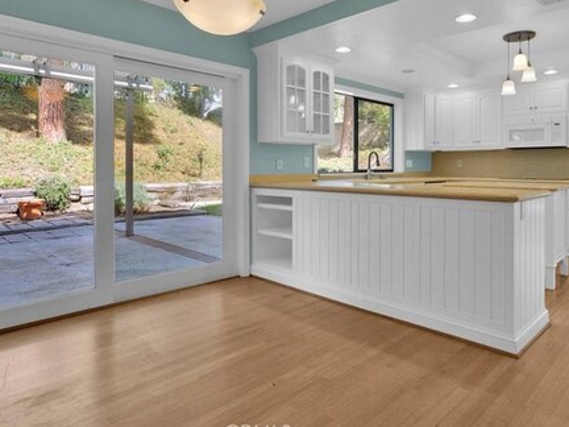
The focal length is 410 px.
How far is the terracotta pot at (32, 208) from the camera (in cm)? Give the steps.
Edges: (17, 210), (44, 210)
Actual span ~ 19.1 cm
Apparent span = 44 - 17 = 27 px
Depth = focal length * actual span / apparent span = 410 * 19.1 / 27 = 290.0 cm
